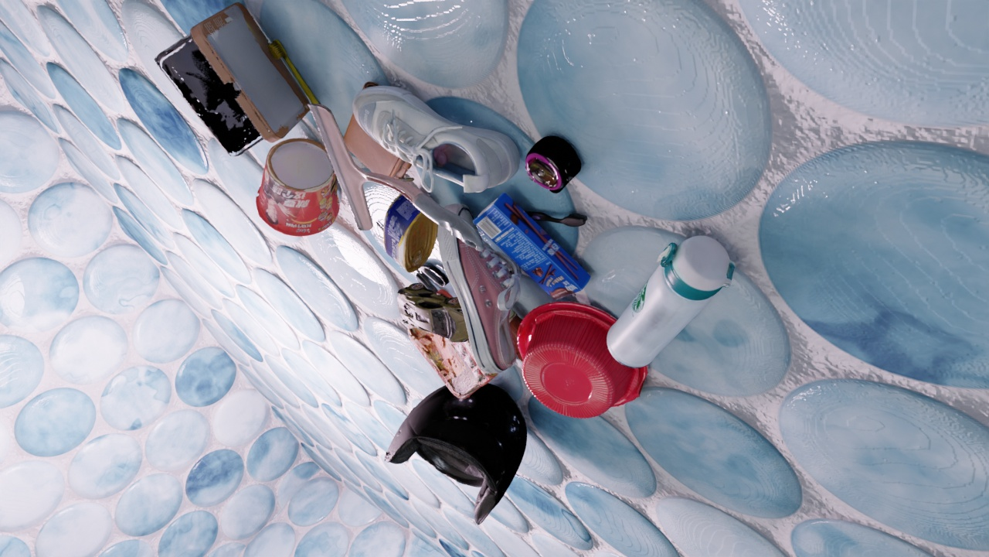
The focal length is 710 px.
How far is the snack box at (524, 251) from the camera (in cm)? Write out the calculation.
Opposite edges: (486, 207), (581, 291)
Physical size across the line of sight ≈ 16.5 cm
Apparent size = √((581 − 486)² + (291 − 207)²) = 127 px
Depth = focal length × physical size ÷ apparent size = 710 × 16.5 ÷ 127 = 92.2 cm
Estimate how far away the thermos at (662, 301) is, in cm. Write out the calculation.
Opposite edges: (720, 243), (610, 354)
Physical size across the line of sight ≈ 17.6 cm
Apparent size = √((720 − 610)² + (354 − 243)²) = 156 px
Depth = focal length × physical size ÷ apparent size = 710 × 17.6 ÷ 156 = 80.1 cm
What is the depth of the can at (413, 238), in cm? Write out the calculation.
Opposite edges: (385, 215), (430, 254)
Physical size across the line of sight ≈ 9.1 cm
Apparent size = √((430 − 385)² + (254 − 215)²) = 60 px
Depth = focal length × physical size ÷ apparent size = 710 × 9.1 ÷ 60 = 107.7 cm
